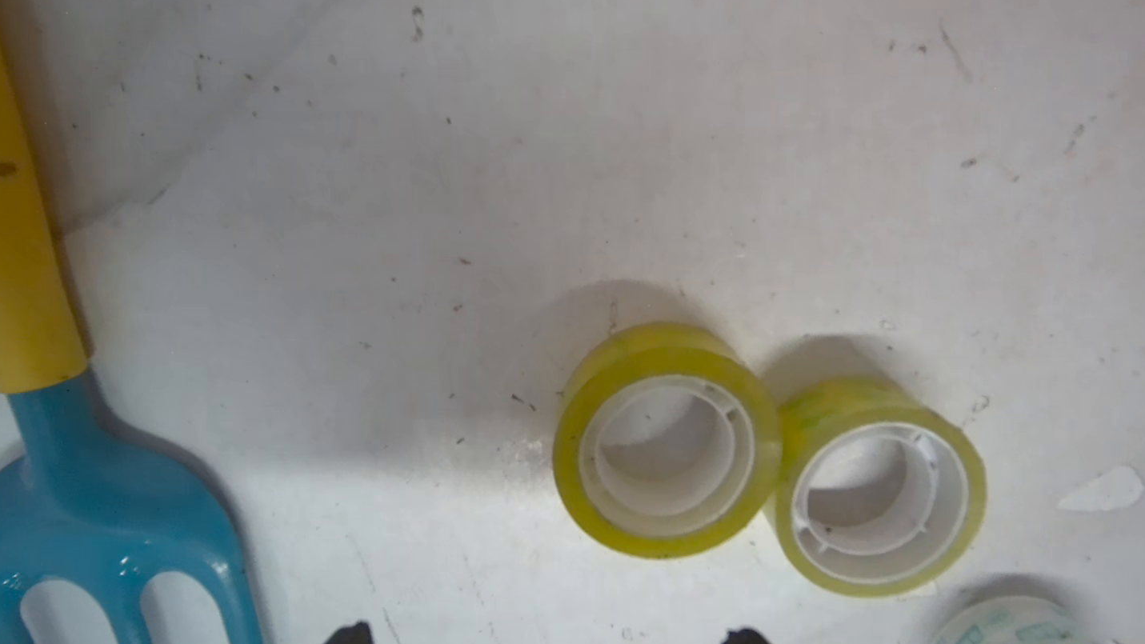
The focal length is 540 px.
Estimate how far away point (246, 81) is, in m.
0.113
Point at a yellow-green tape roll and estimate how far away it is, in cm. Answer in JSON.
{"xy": [882, 478], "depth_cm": 13.0}
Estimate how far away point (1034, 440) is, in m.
0.125
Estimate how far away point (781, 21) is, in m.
0.104
